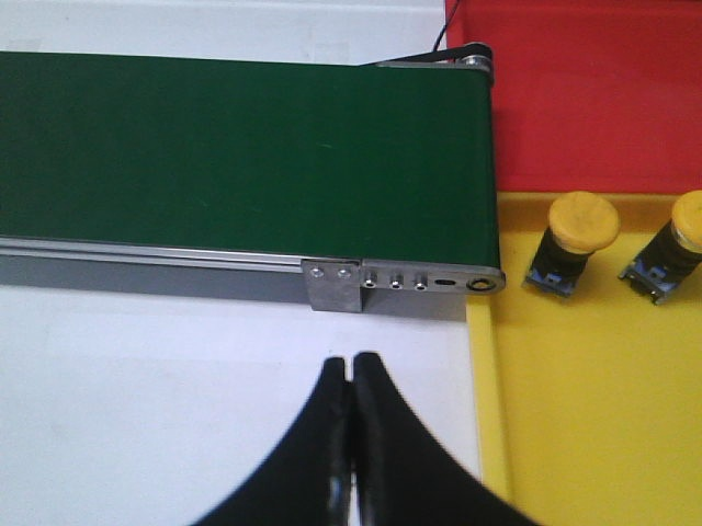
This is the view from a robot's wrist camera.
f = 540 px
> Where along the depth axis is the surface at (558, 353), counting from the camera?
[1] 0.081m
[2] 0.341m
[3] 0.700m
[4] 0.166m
2
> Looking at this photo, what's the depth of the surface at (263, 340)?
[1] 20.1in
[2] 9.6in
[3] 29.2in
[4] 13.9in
4
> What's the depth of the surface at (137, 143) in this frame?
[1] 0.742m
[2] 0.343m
2
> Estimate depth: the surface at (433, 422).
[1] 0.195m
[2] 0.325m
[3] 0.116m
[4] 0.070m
2
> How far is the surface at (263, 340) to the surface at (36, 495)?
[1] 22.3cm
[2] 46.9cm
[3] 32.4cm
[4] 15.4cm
4
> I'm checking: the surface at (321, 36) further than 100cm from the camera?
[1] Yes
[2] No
2
